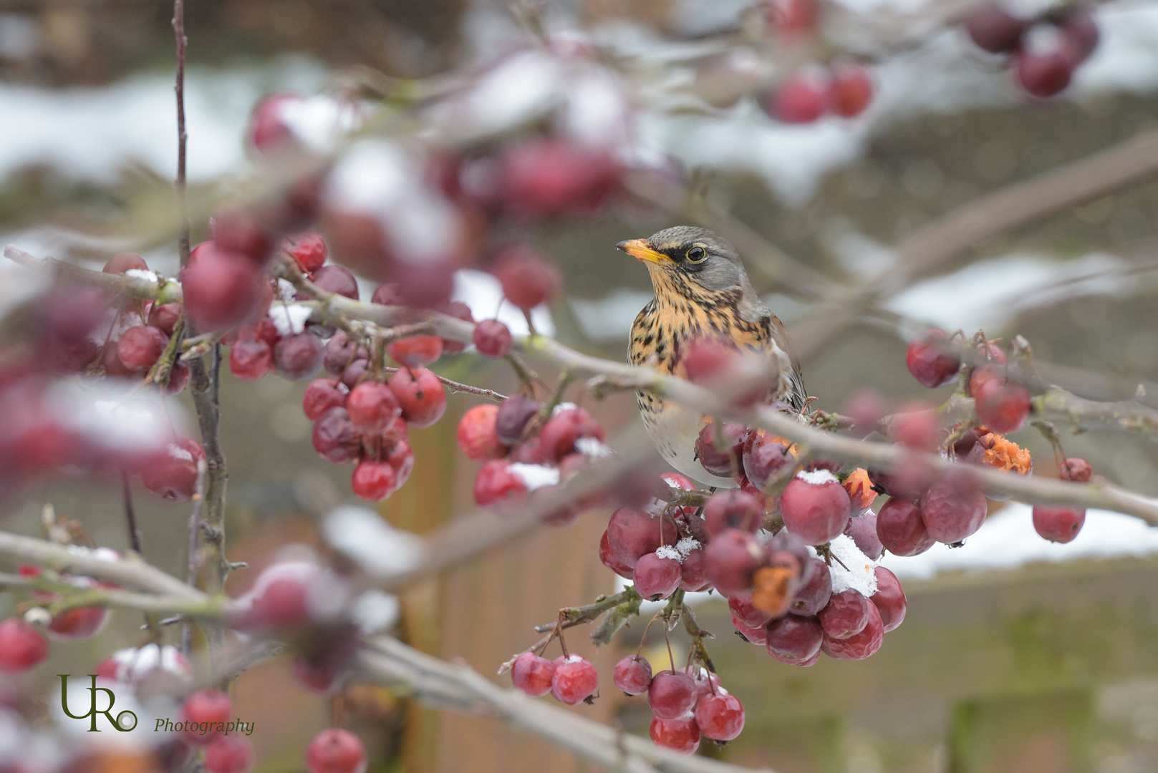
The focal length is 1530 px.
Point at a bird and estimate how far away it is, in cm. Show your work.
Pixel: (697, 313)
Edge pixels: (692, 226), (709, 485)
Span in the image = √((709 - 692)² + (485 - 226)²) = 260 px
Physical span ≈ 11.8 cm
Distance from the camera = focal length · physical span / span in the image = 1530 · 11.8 / 260 = 69.4 cm
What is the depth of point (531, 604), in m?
0.78
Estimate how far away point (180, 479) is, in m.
0.46
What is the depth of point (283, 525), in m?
0.76
